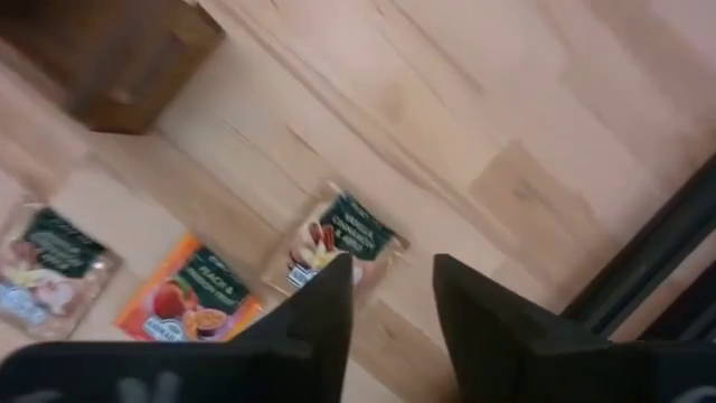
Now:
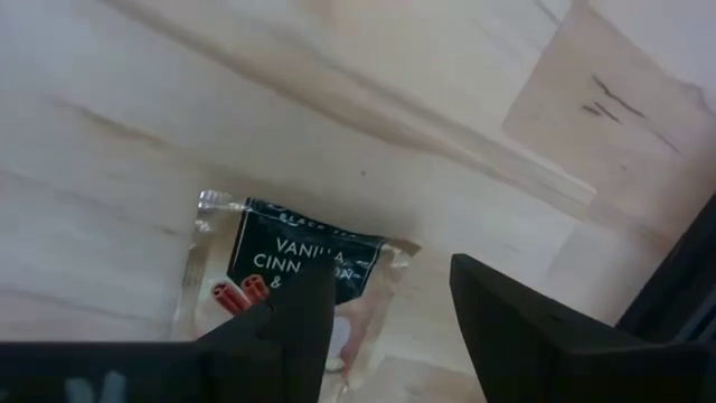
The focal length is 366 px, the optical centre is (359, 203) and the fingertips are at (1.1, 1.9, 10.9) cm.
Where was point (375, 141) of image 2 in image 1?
[403, 180]
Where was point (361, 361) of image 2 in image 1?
[363, 300]
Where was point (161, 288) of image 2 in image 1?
[290, 213]
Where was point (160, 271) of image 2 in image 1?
[292, 205]
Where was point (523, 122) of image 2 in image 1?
[479, 190]
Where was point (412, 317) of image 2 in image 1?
[397, 284]
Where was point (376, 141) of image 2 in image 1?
[403, 180]
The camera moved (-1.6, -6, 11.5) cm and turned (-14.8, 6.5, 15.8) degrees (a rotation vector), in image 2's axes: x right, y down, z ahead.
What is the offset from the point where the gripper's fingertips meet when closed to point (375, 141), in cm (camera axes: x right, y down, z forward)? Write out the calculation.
Same point in image 1: (403, 180)
Lens distortion: small
With the camera's turn undone = (403, 180) rotated by (14.8, -6.5, -15.8) degrees = (341, 77)
Disparity in y = 77 − 141 = -64 px
Pixels from centre = 77 − 203 = -126 px
Depth = (focal length × move down − pixels from centre × move ahead) / disparity = (366 × (-6) − (-126) × 11.5) / (-64) = (-2196 − (-1449)) / (-64) = -747 / (-64) = 11.7 cm
Right of the camera = (x − centre x) × depth / focal length = (375 − 359) × 11.7 / 366 = 0.5 cm
Down from the camera = (y − centre y) × depth / focal length = (141 − 203) × 11.7 / 366 = -2.0 cm
Offset = (right, down, depth) − fingertips = (0.5, -2.0, 11.7) − (1.1, 1.9, 10.9) = (-0.6, -3.9, 0.8) cm
Between the fingers? no
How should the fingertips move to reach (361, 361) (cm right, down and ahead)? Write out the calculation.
Same point in image 1: (363, 300)
Lens distortion: small
With the camera's turn undone = (363, 300) rotated by (14.8, -6.5, -15.8) degrees = (335, 205)
Disparity in y = 205 − 361 = -156 px
Pixels from centre = 205 − 203 = 2 px
Depth = (focal length × move down − pixels from centre × move ahead) / disparity = (366 × (-6) − 2 × 11.5) / (-156) = (-2196 − 23) / (-156) = -2219 / (-156) = 14.2 cm
Right of the camera = (x − centre x) × depth / focal length = (361 − 359) × 14.2 / 366 = 0.1 cm
Down from the camera = (y − centre y) × depth / focal length = (361 − 203) × 14.2 / 366 = 6.1 cm
Offset = (right, down, depth) − fingertips = (0.1, 6.1, 14.2) − (1.1, 1.9, 10.9) = (-1.0, 4.2, 3.3) cm
Between the fingers? no
